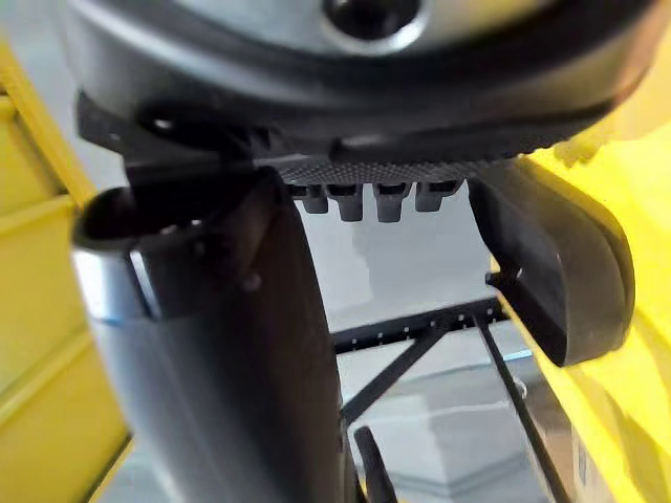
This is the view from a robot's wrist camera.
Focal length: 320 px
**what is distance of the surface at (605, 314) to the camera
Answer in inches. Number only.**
7.8

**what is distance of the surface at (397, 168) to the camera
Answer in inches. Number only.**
2.8

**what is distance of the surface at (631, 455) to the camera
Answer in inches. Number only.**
9.6

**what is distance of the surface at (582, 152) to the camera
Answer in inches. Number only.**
8.5

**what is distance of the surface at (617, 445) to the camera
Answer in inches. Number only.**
10.3

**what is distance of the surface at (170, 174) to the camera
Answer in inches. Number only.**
2.0

